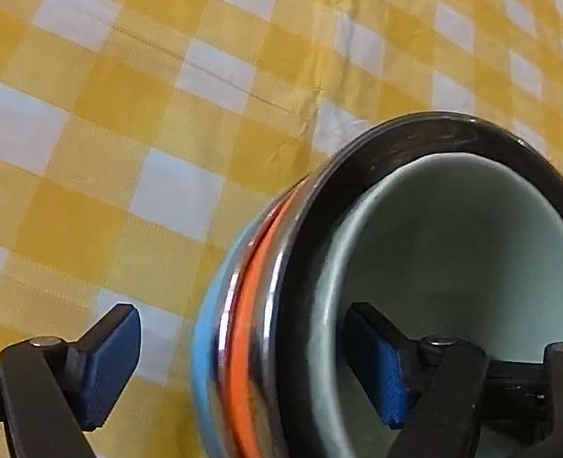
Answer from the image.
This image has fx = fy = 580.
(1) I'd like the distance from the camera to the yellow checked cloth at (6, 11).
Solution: 19.2cm
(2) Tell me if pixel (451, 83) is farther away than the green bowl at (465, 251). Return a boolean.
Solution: true
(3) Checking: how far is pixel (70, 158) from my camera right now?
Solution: 19.0cm
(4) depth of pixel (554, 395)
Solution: 8.1cm
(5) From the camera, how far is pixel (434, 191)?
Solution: 14.5cm
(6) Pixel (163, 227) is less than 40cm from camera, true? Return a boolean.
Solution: true
